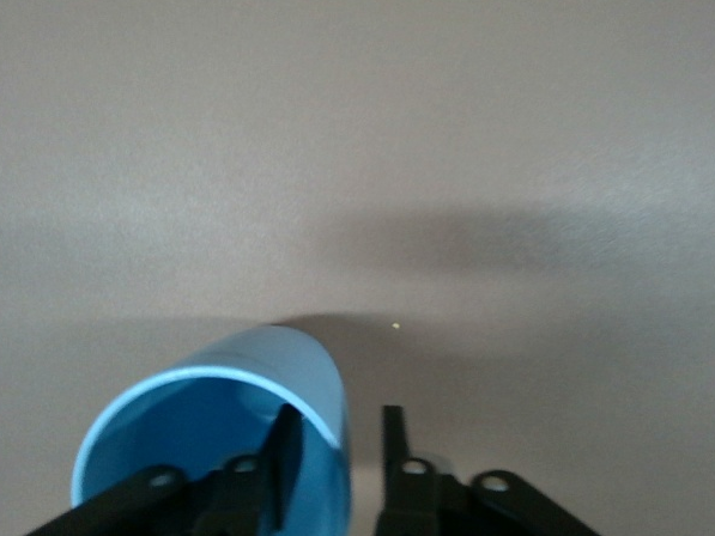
Which of the two, the point at (364,387) or the light-blue cup near (212,443), is further from the camera?
The point at (364,387).

please estimate depth for the point at (363,430)
No need to be exact.
Approximately 238 millimeters.

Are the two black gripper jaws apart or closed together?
Apart

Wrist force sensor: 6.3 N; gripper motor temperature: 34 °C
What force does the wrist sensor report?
6.3 N

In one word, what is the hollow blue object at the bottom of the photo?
Cup

What's the distance from my viewpoint to the point at (6,235)? No need to be exact.
Approximately 232 millimeters.

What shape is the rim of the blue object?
Round

